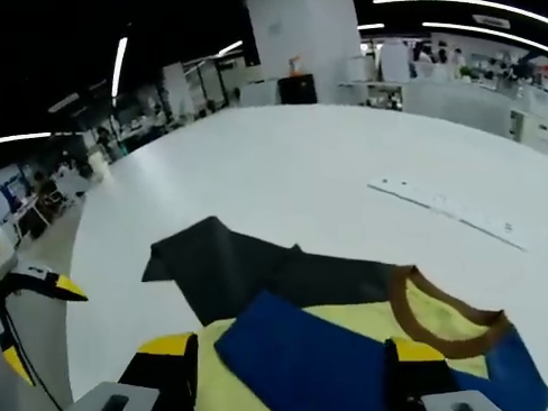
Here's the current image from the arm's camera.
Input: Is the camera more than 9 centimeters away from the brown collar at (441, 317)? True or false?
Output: true
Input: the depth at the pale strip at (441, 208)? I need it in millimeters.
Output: about 294 millimeters
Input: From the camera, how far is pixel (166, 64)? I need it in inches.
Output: about 173.0 inches
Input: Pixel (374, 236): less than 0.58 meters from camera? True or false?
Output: true
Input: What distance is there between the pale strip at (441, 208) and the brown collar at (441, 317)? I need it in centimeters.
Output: about 19.3 centimeters
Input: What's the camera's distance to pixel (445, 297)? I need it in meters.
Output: about 0.176 meters
